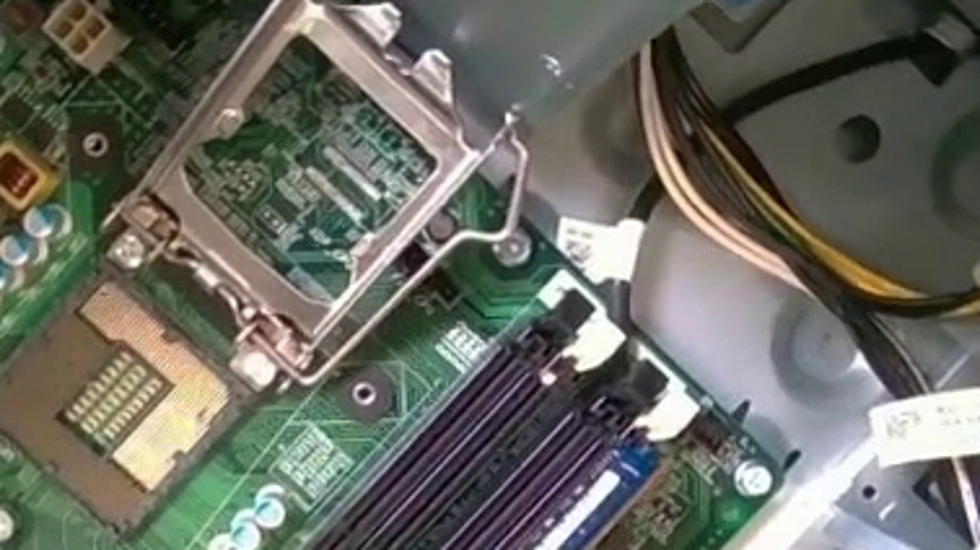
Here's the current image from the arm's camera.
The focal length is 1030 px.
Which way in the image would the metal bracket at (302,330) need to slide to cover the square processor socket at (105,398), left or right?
Left.

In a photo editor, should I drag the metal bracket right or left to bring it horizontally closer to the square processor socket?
Left.

